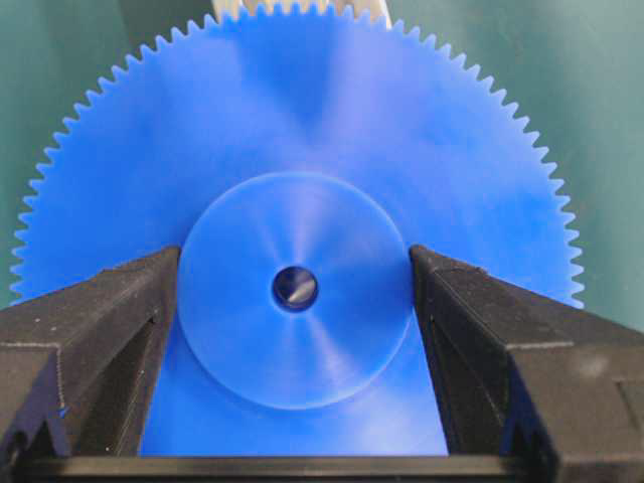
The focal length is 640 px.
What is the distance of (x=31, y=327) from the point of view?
4.16 inches

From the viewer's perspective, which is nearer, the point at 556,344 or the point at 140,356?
the point at 556,344

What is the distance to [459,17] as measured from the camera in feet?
0.805

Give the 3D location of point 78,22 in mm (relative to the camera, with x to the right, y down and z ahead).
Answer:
(-100, -93, 275)

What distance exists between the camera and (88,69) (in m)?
0.276

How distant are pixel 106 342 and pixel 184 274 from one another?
4.9 cm

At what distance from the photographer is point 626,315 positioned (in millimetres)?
247

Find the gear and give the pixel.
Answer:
(303, 201)

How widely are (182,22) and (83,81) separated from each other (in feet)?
0.170

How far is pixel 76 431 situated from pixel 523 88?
0.651 ft

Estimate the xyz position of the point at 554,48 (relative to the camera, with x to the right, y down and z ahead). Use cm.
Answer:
(9.2, -7.1, 24.0)

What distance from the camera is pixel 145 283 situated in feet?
0.448

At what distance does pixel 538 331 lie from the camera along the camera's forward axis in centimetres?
10.0

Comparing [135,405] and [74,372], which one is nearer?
[74,372]

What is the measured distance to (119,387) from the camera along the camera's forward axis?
5.25 inches

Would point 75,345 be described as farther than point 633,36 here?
No

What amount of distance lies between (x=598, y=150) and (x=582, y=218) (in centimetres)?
2.6

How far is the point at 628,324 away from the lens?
247mm
